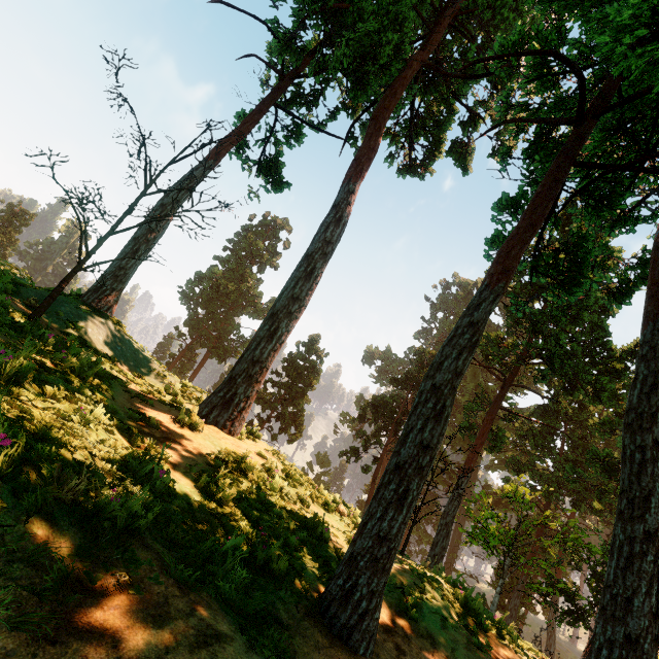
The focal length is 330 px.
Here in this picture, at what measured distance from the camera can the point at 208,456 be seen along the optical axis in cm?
736

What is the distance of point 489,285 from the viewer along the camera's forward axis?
641 cm

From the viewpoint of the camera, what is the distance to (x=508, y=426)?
53.3 m

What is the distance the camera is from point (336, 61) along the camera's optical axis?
1421 centimetres

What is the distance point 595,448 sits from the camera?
21203 mm

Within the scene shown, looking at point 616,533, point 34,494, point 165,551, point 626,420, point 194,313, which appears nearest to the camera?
point 34,494

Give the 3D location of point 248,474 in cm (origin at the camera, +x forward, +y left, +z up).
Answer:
(757, 186, -332)

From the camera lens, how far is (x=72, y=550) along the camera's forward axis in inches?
96.1

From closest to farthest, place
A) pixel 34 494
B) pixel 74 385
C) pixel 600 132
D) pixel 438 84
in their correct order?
pixel 34 494, pixel 74 385, pixel 600 132, pixel 438 84

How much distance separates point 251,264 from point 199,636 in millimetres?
57102

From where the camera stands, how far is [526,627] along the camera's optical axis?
6962 cm

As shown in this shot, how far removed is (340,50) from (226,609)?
1730 cm

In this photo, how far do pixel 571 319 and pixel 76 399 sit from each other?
30764 mm

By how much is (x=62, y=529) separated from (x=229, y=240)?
5827 cm

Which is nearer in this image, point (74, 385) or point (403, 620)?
point (74, 385)

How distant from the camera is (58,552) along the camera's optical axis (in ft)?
7.66

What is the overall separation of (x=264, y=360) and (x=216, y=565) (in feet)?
24.0

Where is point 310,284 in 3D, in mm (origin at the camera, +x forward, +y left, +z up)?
(11516, 666, 1565)

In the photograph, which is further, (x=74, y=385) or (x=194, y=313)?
(x=194, y=313)

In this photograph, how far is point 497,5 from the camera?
18.0 m

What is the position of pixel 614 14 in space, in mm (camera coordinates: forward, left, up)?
(4613, -3986, 4404)

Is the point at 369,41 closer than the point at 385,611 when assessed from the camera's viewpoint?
No

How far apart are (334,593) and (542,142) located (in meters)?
13.5
